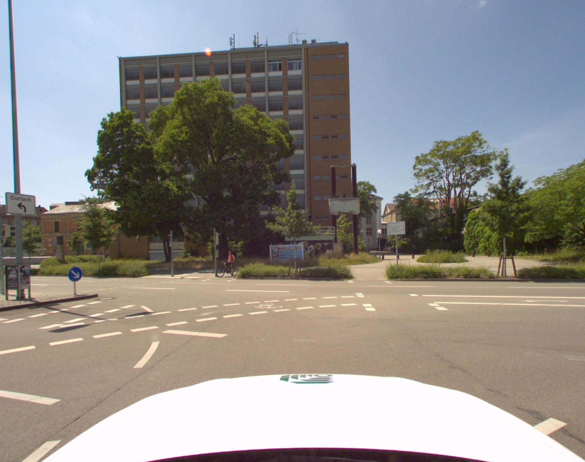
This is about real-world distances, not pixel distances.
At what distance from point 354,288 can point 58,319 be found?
10726 millimetres

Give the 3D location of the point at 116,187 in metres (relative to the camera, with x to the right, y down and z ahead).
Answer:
(-16.84, -3.96, 31.63)

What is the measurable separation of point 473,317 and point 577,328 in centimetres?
185

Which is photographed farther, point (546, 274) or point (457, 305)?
point (546, 274)

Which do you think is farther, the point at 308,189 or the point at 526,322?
the point at 308,189

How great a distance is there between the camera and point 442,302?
9.82 m

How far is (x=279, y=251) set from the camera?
3102 cm

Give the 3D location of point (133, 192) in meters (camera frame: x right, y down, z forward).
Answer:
(-14.57, -3.41, 30.37)

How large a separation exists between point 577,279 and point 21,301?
24.0 metres

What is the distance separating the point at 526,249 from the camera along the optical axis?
101ft

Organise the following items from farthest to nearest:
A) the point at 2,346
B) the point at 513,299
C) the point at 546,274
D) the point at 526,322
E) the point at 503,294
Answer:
1. the point at 546,274
2. the point at 503,294
3. the point at 513,299
4. the point at 526,322
5. the point at 2,346

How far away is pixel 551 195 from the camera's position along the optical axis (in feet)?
74.3

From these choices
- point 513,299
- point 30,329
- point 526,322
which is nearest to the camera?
point 526,322

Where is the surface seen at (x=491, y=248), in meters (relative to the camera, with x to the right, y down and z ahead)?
(21.99, 1.91, 34.99)

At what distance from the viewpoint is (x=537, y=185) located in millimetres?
23945

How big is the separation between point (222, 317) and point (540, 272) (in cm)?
1708

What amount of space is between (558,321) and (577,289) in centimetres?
796

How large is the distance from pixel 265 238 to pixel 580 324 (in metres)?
35.6

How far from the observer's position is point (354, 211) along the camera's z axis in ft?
121

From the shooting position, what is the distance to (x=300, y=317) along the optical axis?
7878mm

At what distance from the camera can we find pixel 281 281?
18.9 meters

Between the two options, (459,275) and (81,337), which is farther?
(459,275)

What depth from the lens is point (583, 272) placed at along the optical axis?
51.9ft
